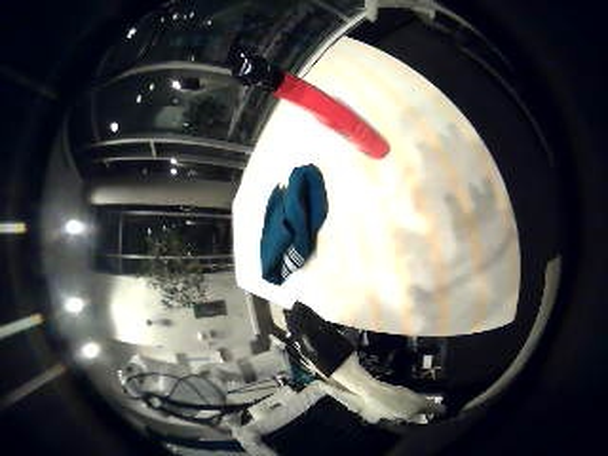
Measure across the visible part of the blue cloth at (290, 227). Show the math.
Real size ≈ 32.3 cm
Edge pixels: (272, 282), (311, 165)
Size in pixels = sqrt((311 - 272)^2 + (282 - 165)^2) = 123 px
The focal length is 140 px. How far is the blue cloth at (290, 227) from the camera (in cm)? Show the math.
Distance = focal length * real size / size in pixels = 140 * 32.3 / 123 = 36.8 cm
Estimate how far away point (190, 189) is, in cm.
231.9
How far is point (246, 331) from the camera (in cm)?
273.0
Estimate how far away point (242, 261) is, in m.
1.098
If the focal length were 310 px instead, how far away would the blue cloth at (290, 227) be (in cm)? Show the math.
Distance = focal length * real size / size in pixels = 310 * 32.3 / 123 = 81.4 cm
